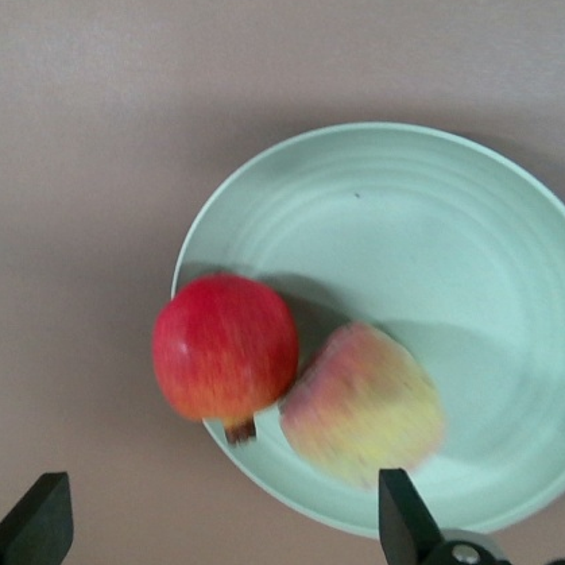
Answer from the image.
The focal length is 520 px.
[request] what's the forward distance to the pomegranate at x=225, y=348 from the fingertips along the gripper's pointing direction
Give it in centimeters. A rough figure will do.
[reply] In the gripper's forward direction, the gap from the tips to the pomegranate at x=225, y=348 measures 8 centimeters.
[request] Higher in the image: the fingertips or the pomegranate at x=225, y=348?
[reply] The pomegranate at x=225, y=348 is higher in the image.
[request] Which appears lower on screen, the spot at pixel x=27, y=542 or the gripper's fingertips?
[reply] In the photo, the spot at pixel x=27, y=542 appears lower than the gripper's fingertips.
